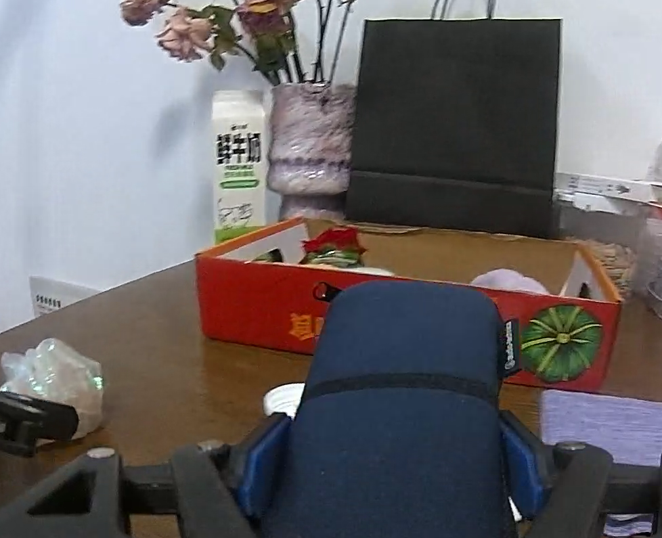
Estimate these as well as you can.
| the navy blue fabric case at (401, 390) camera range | 125 mm. |
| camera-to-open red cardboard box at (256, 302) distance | 385 mm. |
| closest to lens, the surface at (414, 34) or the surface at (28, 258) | The surface at (414, 34). |
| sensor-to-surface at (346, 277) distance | 352 mm. |
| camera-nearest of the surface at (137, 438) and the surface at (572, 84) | The surface at (137, 438). |
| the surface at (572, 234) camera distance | 532 mm. |
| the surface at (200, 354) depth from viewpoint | 383 mm. |
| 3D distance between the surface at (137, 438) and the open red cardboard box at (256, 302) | 149 mm. |
